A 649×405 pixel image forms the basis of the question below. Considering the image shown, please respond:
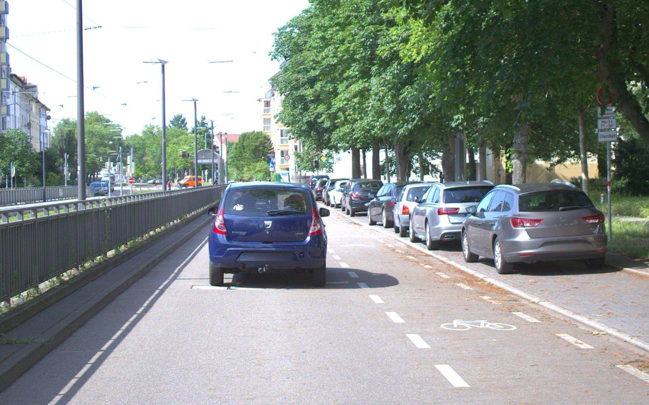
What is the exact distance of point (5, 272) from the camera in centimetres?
1084

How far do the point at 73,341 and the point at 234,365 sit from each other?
2.02 m

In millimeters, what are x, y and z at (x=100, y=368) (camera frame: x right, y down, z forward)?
(-1827, 1347, 9501)

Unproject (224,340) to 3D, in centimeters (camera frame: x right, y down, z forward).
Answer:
(-96, 131, 1117)

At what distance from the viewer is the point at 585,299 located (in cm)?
1497

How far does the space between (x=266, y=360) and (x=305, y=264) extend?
589 cm

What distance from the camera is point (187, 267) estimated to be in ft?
65.4

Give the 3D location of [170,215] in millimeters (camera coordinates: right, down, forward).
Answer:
(-3726, 308, 28221)

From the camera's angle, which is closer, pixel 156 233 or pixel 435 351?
pixel 435 351

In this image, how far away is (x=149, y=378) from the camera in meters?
9.04

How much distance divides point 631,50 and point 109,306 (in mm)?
13190

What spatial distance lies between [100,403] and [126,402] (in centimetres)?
18

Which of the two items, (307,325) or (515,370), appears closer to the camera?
(515,370)

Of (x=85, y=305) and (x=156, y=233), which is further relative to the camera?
(x=156, y=233)

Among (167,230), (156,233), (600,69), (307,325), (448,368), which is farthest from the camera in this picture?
(167,230)

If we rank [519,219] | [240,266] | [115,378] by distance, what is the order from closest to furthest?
1. [115,378]
2. [240,266]
3. [519,219]

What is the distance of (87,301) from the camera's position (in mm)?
13376

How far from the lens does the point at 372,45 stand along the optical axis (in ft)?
145

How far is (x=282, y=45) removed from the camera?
7839 centimetres

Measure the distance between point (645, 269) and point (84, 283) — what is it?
891 cm

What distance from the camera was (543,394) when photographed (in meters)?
8.49

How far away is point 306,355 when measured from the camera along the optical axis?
33.7 feet

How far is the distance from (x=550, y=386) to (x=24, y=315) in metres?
4.97
